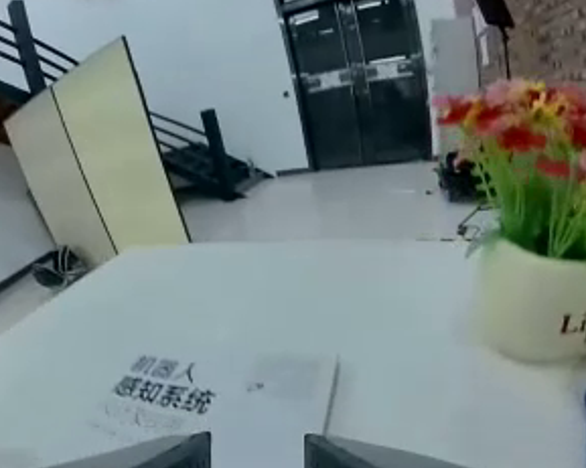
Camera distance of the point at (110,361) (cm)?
25.5 centimeters

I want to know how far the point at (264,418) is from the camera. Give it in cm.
17.9 centimeters

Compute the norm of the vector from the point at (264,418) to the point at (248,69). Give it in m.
5.528 meters

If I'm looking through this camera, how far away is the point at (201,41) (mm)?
4779 millimeters

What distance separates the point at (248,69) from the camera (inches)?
191.5 inches

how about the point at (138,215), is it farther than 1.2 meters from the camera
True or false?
true

